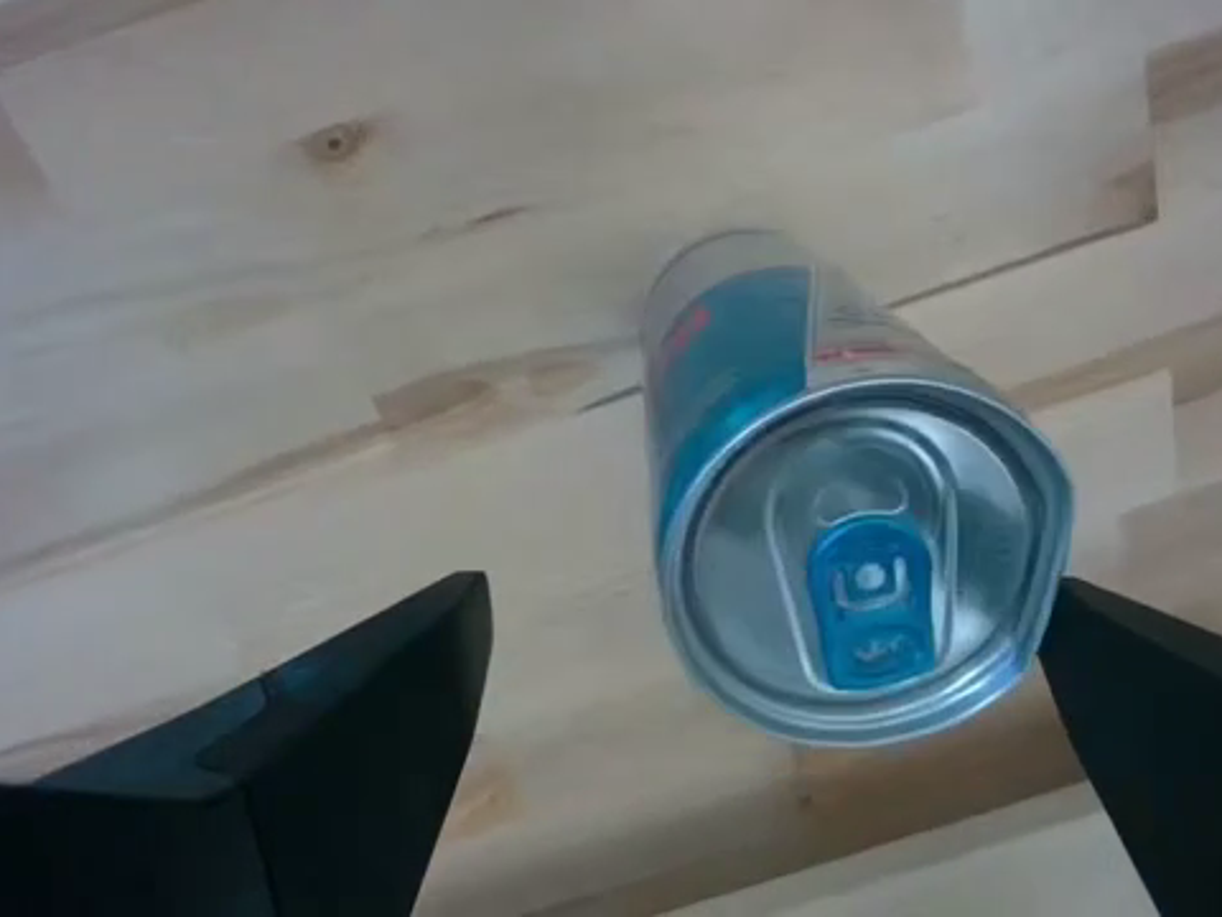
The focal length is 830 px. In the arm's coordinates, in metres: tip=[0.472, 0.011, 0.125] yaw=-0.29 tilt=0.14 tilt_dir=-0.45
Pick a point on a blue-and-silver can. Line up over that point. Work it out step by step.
Blue-and-silver can: at (851, 551)
Going straight down, the gripper lands at: (768, 609)
Offset right in the picture ≈ 0.006 m
Offset up in the picture ≈ 0.013 m
Picture right, in the arm's axes = (cos(yaw), sin(yaw)) = (cos(-0.29), sin(-0.29)) = (0.958, -0.286)
Picture up, in the arm's axes = (-sin(yaw), cos(yaw)) = (0.286, 0.958)
Move = offset right × picture right + offset up × picture up = 0.006 × (0.958, -0.286) + 0.013 × (0.286, 0.958) = (0.009, 0.011) m
Goal = tip + move = (0.472, 0.011) + (0.009, 0.011) = (0.481, 0.022) m
Length of the move = √(0.009² + 0.011²) = 0.014 m
Already lined up (within 0.02 m)? 0.014 < 0.02, so yes
